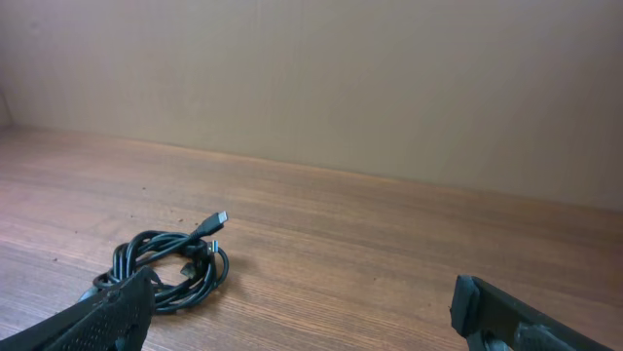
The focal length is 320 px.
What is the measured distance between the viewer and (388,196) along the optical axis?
550 mm

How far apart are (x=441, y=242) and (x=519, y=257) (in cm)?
9.7

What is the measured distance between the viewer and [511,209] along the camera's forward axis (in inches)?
20.67

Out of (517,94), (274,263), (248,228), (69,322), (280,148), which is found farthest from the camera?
(280,148)

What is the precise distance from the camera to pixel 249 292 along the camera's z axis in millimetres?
342

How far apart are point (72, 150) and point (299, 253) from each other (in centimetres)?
60.2

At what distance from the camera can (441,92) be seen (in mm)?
540

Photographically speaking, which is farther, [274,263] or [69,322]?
[274,263]

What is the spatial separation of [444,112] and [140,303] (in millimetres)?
564

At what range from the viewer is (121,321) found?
0.08 meters

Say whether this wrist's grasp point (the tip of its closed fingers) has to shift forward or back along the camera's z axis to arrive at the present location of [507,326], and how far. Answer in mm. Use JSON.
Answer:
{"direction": "back", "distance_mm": 22}

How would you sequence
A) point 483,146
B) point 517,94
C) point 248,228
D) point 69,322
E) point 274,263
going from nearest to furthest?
point 69,322 < point 274,263 < point 248,228 < point 517,94 < point 483,146

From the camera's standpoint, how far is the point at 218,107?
67.0 centimetres

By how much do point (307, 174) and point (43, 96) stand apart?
719mm

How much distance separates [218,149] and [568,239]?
0.65 metres

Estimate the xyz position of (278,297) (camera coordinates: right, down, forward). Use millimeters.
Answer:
(-31, 131, 337)

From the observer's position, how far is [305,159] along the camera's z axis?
2.169ft

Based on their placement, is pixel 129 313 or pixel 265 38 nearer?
pixel 129 313

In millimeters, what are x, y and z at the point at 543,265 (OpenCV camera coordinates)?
(299, 115, 397)

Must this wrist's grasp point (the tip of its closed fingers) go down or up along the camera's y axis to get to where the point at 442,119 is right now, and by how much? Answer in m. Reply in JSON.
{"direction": "up", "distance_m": 0.133}

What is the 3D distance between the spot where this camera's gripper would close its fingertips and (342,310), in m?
0.25

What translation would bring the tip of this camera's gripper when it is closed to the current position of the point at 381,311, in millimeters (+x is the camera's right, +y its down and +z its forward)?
(75, 106, 229)

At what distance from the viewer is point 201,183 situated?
57.0 centimetres

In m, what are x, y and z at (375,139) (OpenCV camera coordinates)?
(0.128, -0.067, 0.604)

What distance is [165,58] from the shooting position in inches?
25.93

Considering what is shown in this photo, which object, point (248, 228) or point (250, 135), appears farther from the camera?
point (250, 135)

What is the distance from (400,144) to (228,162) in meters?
0.35
